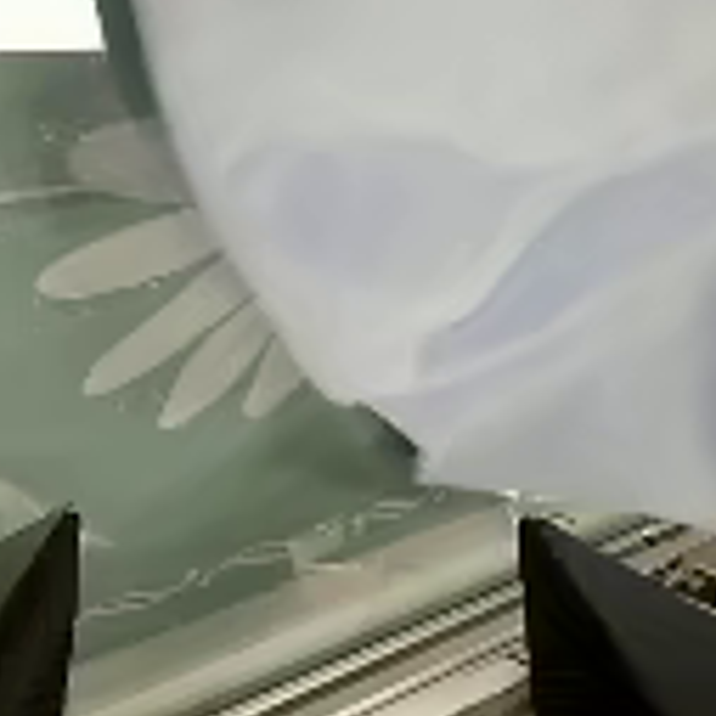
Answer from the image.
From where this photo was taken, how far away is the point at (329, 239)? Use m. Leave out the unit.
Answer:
0.219
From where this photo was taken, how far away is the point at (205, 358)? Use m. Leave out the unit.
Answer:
0.226
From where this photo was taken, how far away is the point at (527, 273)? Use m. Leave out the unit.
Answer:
0.269
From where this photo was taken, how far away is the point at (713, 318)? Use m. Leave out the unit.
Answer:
0.344
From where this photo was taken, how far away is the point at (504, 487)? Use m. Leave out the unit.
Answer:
0.350
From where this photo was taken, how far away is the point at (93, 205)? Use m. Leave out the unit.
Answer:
0.183
